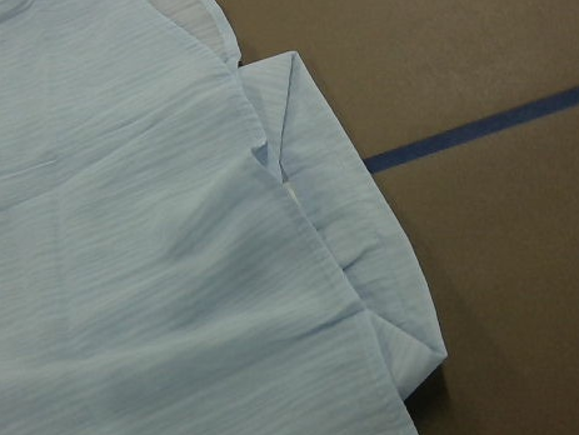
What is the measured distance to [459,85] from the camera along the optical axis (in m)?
0.31

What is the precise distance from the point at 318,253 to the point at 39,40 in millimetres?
285

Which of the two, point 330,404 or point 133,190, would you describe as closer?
point 330,404

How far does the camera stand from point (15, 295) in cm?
34.7

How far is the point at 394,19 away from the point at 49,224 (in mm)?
245

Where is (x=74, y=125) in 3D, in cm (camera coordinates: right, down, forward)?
(-14.6, -6.2, 38.7)

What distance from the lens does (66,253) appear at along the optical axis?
1.135ft

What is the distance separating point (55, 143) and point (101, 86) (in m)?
0.05

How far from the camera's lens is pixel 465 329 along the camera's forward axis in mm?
268

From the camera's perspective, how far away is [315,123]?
32.9 centimetres

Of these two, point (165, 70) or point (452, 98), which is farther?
point (165, 70)

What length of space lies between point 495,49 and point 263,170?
0.14 m

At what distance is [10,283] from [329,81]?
22.8cm

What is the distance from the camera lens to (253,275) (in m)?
0.30

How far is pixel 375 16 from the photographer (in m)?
0.34

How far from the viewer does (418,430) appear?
0.26 metres

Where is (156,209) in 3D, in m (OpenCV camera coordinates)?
(-0.078, -0.005, 0.338)

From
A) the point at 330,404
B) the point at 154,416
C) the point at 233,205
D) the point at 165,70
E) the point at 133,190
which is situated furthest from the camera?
the point at 165,70

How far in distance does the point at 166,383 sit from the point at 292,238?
9.8 cm

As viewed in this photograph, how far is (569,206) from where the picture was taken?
27.3cm

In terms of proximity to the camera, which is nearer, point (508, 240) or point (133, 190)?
point (508, 240)

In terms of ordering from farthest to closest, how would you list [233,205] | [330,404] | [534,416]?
[233,205] → [330,404] → [534,416]

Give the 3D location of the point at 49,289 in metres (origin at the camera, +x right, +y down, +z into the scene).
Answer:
(-0.142, 0.042, 0.340)
